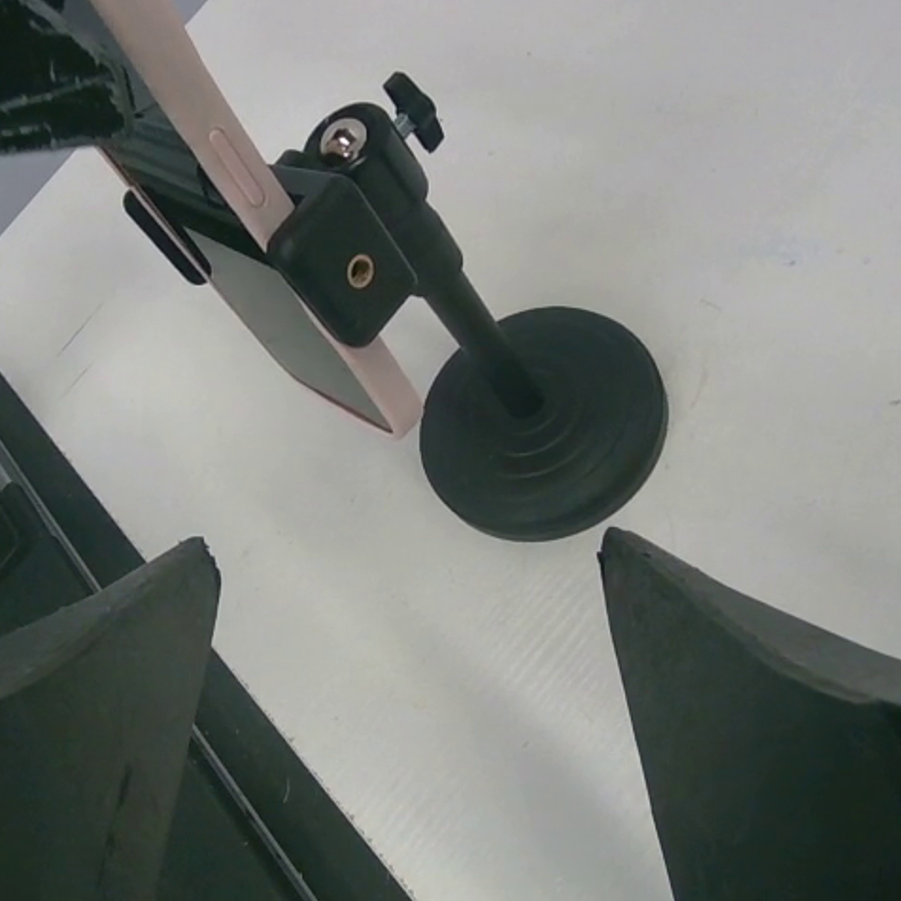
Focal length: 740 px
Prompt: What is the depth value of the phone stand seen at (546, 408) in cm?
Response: about 31.9cm

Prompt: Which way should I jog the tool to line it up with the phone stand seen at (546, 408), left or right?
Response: right

